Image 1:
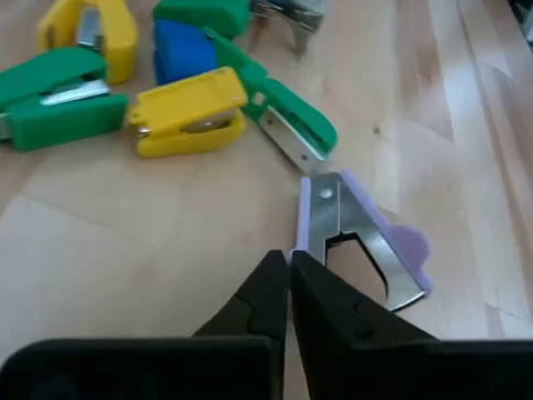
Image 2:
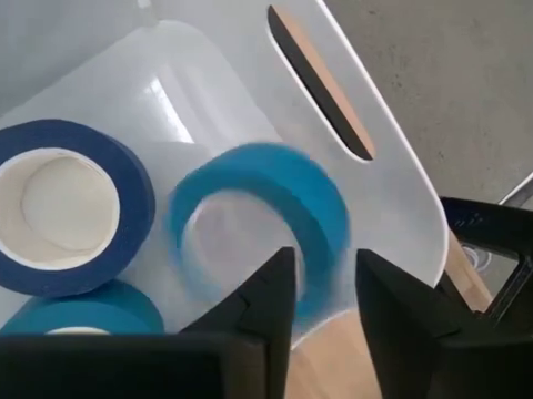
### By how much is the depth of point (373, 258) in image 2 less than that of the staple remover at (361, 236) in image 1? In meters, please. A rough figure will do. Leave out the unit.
0.03

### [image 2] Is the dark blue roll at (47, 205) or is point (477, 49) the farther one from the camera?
point (477, 49)

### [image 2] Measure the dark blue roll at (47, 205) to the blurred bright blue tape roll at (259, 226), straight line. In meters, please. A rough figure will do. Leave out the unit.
0.09

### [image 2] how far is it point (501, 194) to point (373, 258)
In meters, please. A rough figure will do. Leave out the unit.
1.32

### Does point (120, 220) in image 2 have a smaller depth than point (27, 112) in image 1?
no

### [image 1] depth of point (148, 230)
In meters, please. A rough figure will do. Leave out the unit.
0.11

